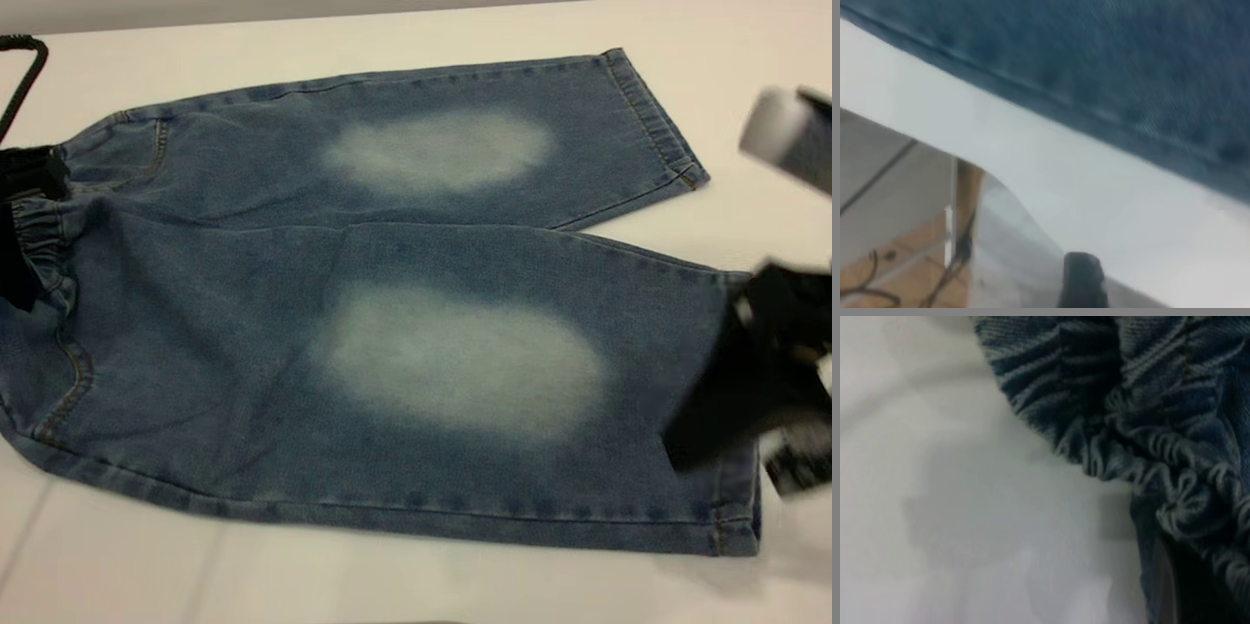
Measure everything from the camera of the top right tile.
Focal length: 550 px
Query: Let me check the distance from the spot at [1099, 159] to the pants near [1093, 9]. Reply in plain English.
Result: Measured in 3D, the distance from the spot at [1099, 159] to the pants near [1093, 9] is 5.9 cm.
Query: What distance separates the pants near [1093, 9] from the camera? Reply in plain English.
Result: The camera's distance to the pants near [1093, 9] comes out to 20.6 cm.
Query: Could you check which is nearer to the camera, the spot at [1055, 54] or the spot at [870, 160]? Reply in plain English.
Result: Weighing the spot at [1055, 54] against the spot at [870, 160] for camera distance, the nearer is the spot at [1055, 54].
Query: Pick the farther one: the spot at [959, 101] or the spot at [1201, 272]. Reply in plain English.
Result: Between the spot at [959, 101] and the spot at [1201, 272], the greater distance from the camera belongs to the spot at [959, 101].
Query: Are the camera and the spot at [1214, 235] less than 30 cm apart? Yes or no?
Result: yes
Query: How far is the spot at [1099, 159] from me, looking through this camera? Reply in plain English.
Result: From the lens, the spot at [1099, 159] is about 22.4 cm away.
Query: Estimate the camera's range to the spot at [1099, 251]. Reply in plain English.
Result: Measured from the camera, the spot at [1099, 251] is 23.8 cm away.
Query: Estimate the real-world distance between the spot at [1055, 54] and the spot at [1201, 272]. Reply in plain English.
Result: Going straight from the spot at [1055, 54] to the spot at [1201, 272] covers 10.0 cm.
